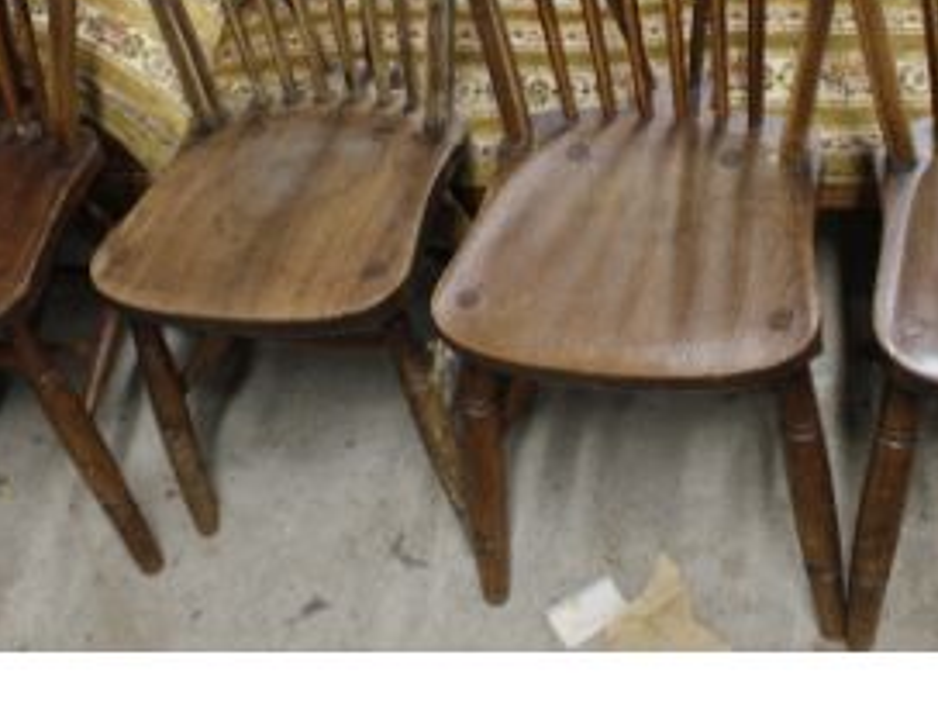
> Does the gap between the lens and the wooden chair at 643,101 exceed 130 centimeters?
Yes
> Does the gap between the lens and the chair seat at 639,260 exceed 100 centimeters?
Yes
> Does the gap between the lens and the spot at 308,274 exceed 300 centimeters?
No
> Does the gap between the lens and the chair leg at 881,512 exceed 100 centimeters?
Yes
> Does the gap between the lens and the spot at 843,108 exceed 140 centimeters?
Yes
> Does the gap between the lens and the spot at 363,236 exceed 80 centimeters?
Yes
